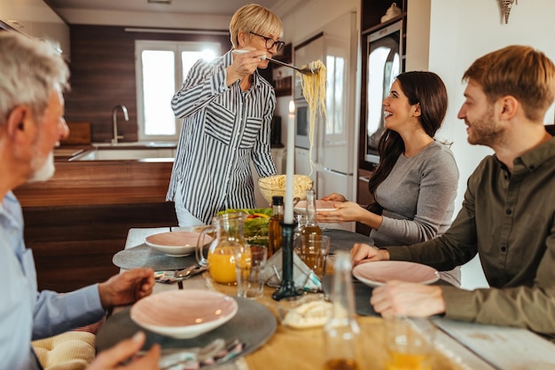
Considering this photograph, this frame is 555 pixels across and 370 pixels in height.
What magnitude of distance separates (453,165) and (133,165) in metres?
2.28

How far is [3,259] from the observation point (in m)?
0.98

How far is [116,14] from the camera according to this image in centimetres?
709

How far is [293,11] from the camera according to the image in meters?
6.21

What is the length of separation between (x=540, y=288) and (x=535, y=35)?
2338mm

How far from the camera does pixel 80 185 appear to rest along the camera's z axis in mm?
3506

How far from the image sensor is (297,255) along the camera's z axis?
146 centimetres

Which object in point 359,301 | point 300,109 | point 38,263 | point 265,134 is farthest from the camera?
point 300,109

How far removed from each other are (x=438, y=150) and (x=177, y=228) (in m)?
1.13

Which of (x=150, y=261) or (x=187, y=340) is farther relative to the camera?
(x=150, y=261)

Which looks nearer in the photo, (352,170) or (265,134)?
(265,134)

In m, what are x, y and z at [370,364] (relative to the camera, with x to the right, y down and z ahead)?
(0.17, 0.33, 0.93)

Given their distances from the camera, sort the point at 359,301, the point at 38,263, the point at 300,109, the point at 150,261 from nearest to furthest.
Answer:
the point at 359,301 → the point at 150,261 → the point at 38,263 → the point at 300,109

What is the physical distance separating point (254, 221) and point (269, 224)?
286 millimetres

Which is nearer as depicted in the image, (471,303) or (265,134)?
(471,303)

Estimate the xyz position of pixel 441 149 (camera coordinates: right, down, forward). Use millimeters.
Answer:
(673, -146, 2100)

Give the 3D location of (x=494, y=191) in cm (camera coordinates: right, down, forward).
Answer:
(66, 2, 155)

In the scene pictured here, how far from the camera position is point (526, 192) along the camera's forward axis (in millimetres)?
1394

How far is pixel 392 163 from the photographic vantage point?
2.38 m

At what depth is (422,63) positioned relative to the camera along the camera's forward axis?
10.5 ft

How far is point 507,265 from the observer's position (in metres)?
1.45

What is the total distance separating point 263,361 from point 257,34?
168 cm

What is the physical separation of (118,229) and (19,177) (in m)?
2.40
